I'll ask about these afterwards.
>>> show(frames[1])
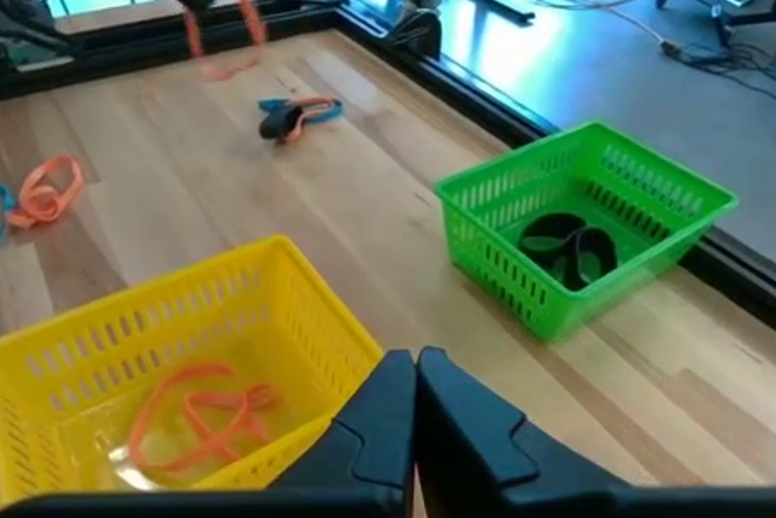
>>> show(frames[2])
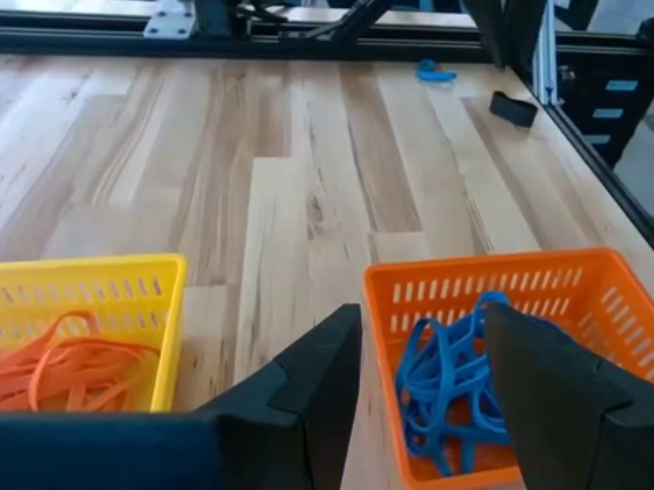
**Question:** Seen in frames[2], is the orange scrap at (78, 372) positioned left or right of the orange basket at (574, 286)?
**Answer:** Left.

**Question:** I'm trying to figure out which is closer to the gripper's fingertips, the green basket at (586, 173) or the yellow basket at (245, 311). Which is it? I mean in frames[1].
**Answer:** The yellow basket.

